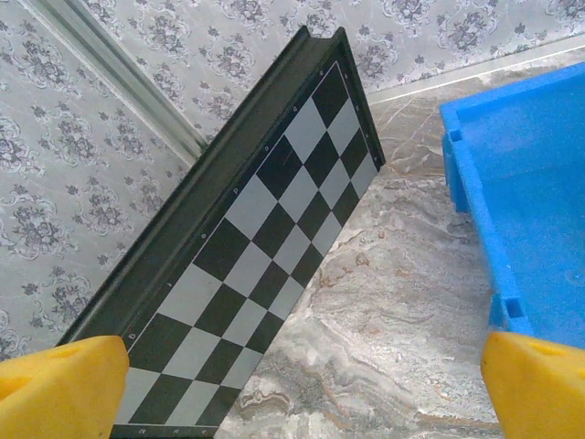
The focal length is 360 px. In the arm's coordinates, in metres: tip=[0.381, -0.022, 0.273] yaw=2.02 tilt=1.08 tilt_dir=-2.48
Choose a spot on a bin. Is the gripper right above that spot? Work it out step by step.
Bin: pixel (530, 183)
Spot straight below the gripper: (416, 425)
Error right in the picture: about 0.144 m
Error up in the picture: about 0.198 m
Picture right, in the arm's axes = (cos(yaw), sin(yaw)) = (cos(2.02), sin(2.02)) = (-0.434, 0.901)
Picture up, in the arm's axes = (-sin(yaw), cos(yaw)) = (-0.901, -0.434)
Move = error right * picture right + error up * picture up = 0.144 * (-0.434, 0.901) + 0.198 * (-0.901, -0.434) = (-0.241, 0.044) m
New position = tip + move = (0.381, -0.022) + (-0.241, 0.044) = (0.140, 0.022) m
Length of the move = sqrt((-0.241)^2 + 0.044^2) = 0.245 m
Lined up (within 0.02 m)? 0.245 >= 0.02, so no
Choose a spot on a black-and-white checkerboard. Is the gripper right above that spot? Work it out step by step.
Black-and-white checkerboard: pixel (265, 229)
Spot straight below the gripper: (416, 425)
Error right in the picture: about -0.084 m
Error up in the picture: about 0.138 m
Picture right, in the arm's axes = (cos(yaw), sin(yaw)) = (cos(2.02), sin(2.02)) = (-0.434, 0.901)
Picture up, in the arm's axes = (-sin(yaw), cos(yaw)) = (-0.901, -0.434)
Move = error right * picture right + error up * picture up = -0.084 * (-0.434, 0.901) + 0.138 * (-0.901, -0.434) = (-0.088, -0.136) m
New position = tip + move = (0.381, -0.022) + (-0.088, -0.136) = (0.293, -0.158) m
Length of the move = sqrt((-0.088)^2 + (-0.136)^2) = 0.162 m
Lined up (within 0.02 m)? 0.162 >= 0.02, so no
